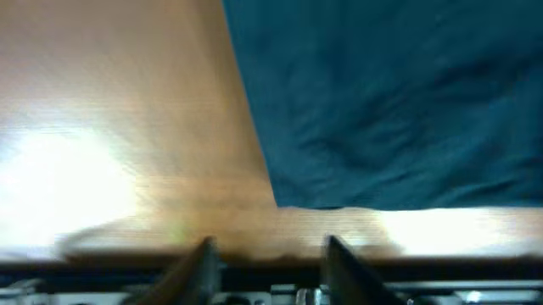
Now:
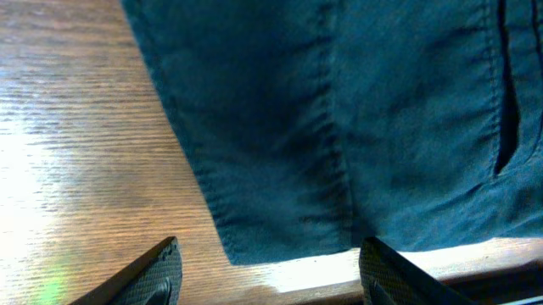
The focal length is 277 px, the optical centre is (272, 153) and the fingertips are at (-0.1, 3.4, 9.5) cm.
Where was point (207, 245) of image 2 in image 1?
[266, 204]
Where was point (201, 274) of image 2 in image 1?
[261, 224]
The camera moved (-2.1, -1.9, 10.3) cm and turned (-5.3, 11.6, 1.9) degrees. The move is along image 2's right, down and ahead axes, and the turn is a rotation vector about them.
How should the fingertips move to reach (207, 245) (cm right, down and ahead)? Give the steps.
Same point in image 1: (266, 204)
Lens distortion: small
With the camera's turn undone = (266, 204) rotated by (5.3, -11.6, -1.9) degrees = (211, 180)
Parallax in y = 180 − 245 = -65 px
Pixels from centre = 180 − 153 = 27 px
Depth = (focal length × move down − pixels from centre × move ahead) / parallax = (277 × (-1.9) − 27 × 10.3) / (-65) = (-526.3 − 278.1) / (-65) = -804.4 / (-65) = 12.4 cm
Right of the camera = (x − centre x) × depth / focal length = (207 − 272) × 12.4 / 277 = -2.9 cm
Down from the camera = (y − centre y) × depth / focal length = (245 − 153) × 12.4 / 277 = 4.1 cm
Offset = (right, down, depth) − fingertips = (-2.9, 4.1, 12.4) − (-0.1, 3.4, 9.5) = (-2.8, 0.7, 2.9) cm
If I closed now, would that point be between the fingertips? no
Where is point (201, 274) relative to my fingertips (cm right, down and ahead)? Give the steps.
Same point in image 1: (261, 224)
Lens distortion: small
With the camera's turn undone = (261, 224) rotated by (5.3, -11.6, -1.9) degrees = (206, 200)
Parallax in y = 200 − 274 = -74 px
Pixels from centre = 200 − 153 = 47 px
Depth = (focal length × move down − pixels from centre × move ahead) / parallax = (277 × (-1.9) − 47 × 10.3) / (-74) = (-526.3 − 484.1) / (-74) = -1010.4 / (-74) = 13.7 cm
Right of the camera = (x − centre x) × depth / focal length = (201 − 272) × 13.7 / 277 = -3.5 cm
Down from the camera = (y − centre y) × depth / focal length = (274 − 153) × 13.7 / 277 = 6.0 cm
Offset = (right, down, depth) − fingertips = (-3.5, 6.0, 13.7) − (-0.1, 3.4, 9.5) = (-3.4, 2.6, 4.2) cm
If I closed now, would that point be between the fingertips? no
